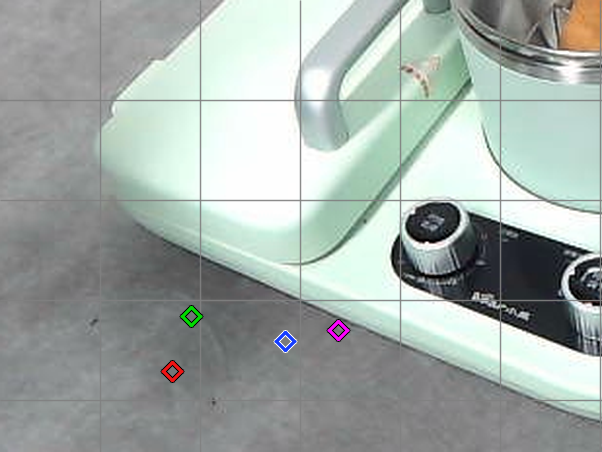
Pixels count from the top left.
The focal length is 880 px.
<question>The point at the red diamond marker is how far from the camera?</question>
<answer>roughly 19.8 inches</answer>
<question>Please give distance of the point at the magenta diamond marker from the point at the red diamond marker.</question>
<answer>roughly 3.9 inches</answer>
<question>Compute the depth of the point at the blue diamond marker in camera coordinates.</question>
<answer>roughly 19.2 inches</answer>
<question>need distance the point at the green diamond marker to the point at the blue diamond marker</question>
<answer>roughly 2.6 inches</answer>
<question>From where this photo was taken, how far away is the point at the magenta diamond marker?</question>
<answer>roughly 19.0 inches</answer>
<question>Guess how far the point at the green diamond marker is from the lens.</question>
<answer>roughly 20.7 inches</answer>
